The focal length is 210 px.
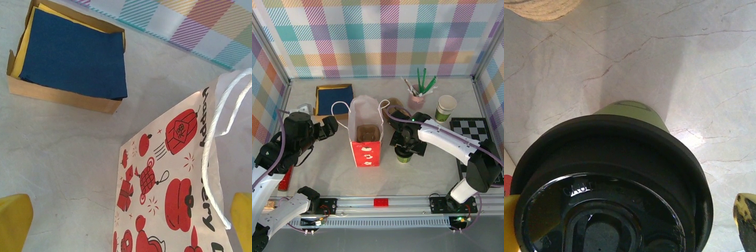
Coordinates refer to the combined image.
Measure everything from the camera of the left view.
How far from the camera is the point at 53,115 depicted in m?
0.403

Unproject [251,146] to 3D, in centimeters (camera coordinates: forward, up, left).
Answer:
(28.1, -2.9, -17.3)

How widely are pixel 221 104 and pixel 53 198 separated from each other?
0.297 metres

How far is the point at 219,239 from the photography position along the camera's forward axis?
0.153 meters

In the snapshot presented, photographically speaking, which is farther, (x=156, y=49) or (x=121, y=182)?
(x=156, y=49)

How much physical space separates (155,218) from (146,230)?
24 millimetres

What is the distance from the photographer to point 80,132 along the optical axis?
41.0 centimetres

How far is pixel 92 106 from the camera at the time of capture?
0.422m

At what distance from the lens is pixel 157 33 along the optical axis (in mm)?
641

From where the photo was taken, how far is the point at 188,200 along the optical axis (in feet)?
0.701

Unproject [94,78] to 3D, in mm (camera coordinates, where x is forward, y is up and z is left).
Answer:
(425, 98, 65)

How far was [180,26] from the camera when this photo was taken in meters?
0.615

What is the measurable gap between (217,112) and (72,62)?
332 millimetres

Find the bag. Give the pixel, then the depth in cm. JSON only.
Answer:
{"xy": [174, 183], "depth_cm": 24.1}

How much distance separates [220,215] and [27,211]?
0.123m

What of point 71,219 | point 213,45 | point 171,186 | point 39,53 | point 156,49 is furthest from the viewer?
point 213,45

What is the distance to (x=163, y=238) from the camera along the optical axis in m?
0.227

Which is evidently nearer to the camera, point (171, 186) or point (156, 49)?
point (171, 186)
